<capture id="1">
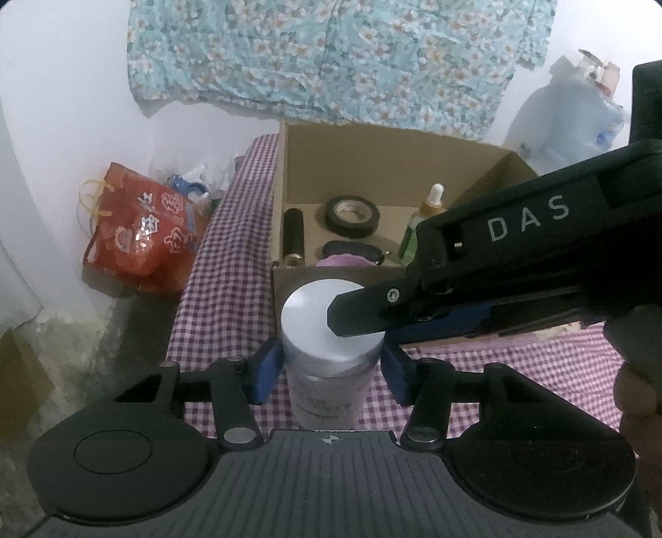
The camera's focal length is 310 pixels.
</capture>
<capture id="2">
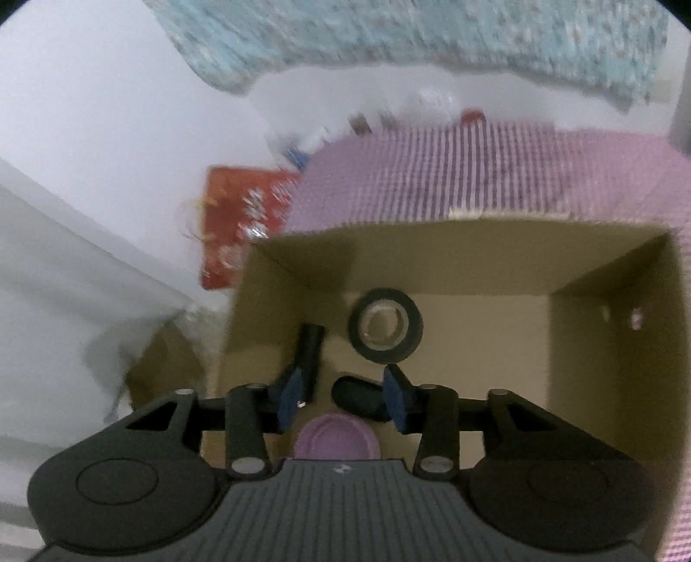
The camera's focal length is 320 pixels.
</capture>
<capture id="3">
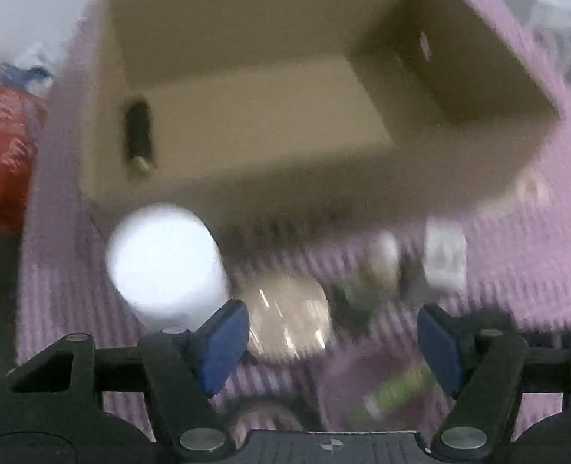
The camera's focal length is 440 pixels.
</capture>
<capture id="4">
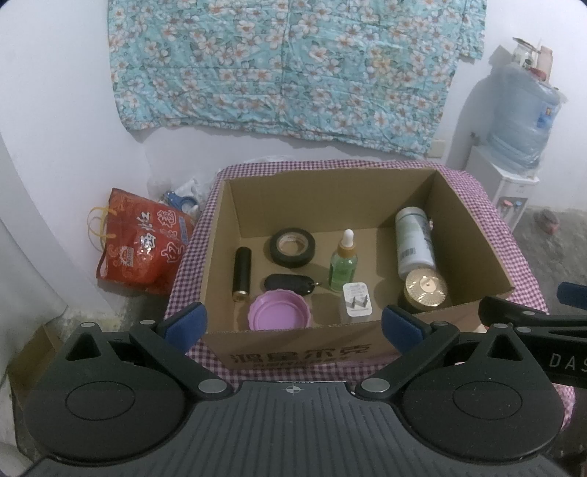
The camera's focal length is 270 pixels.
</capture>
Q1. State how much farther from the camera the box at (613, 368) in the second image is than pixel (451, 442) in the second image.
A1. About 5.1 in.

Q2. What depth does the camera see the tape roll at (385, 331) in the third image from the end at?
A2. Approximately 11.2 in.

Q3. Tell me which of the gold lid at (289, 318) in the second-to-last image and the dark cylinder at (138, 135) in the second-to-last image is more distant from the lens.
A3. The dark cylinder, I'd say.

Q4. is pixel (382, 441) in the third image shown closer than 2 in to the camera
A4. Nope

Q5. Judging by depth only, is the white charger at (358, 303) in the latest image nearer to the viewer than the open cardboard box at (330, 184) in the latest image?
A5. Yep

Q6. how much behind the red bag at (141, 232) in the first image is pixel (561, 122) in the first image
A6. It's 6.5 in deeper.

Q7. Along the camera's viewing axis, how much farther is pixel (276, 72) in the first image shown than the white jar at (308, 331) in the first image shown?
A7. 25.2 in behind.

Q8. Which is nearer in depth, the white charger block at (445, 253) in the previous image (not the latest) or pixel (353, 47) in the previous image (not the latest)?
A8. The white charger block at (445, 253) in the previous image (not the latest).

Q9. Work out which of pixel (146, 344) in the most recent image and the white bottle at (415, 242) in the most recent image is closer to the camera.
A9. Closer: pixel (146, 344) in the most recent image

